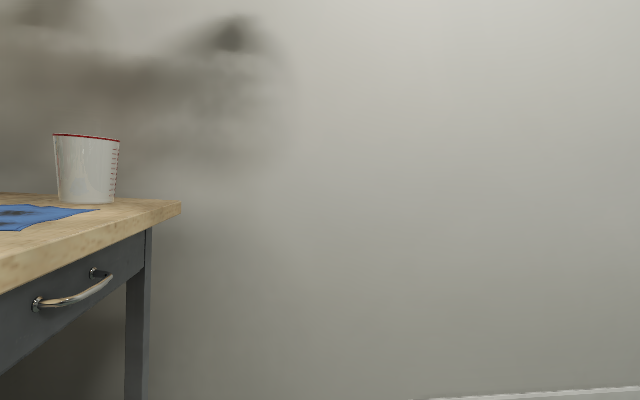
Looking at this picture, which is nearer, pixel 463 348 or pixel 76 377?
pixel 76 377

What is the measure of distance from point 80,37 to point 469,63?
4.420 feet

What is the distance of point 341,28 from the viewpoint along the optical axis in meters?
1.084

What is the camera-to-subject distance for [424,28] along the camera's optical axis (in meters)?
1.134

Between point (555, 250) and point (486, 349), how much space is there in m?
0.519

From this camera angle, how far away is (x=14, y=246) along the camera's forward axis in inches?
12.23

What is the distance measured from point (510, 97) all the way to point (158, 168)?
4.440 feet

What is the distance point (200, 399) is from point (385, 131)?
1202 millimetres

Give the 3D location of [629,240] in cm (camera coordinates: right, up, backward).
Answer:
(139.6, -18.3, -137.2)

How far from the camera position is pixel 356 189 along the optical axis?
45.03 inches

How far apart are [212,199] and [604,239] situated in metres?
1.671

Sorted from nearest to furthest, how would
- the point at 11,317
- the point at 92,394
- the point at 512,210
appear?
the point at 11,317
the point at 92,394
the point at 512,210

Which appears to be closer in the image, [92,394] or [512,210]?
[92,394]

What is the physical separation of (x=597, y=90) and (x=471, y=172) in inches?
26.15

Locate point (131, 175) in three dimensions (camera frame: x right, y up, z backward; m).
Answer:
(-0.627, 0.082, -1.013)

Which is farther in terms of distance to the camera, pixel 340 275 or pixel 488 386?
pixel 488 386

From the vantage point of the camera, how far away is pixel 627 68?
1.294 metres

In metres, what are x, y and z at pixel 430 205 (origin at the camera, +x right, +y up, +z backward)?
(0.435, -0.022, -1.199)

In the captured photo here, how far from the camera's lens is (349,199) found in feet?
3.748

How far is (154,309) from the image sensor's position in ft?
3.481

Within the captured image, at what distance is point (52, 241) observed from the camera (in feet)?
1.136

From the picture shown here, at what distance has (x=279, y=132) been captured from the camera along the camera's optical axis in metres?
1.080

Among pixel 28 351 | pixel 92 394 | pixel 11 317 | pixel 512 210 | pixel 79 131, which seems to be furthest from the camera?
pixel 512 210
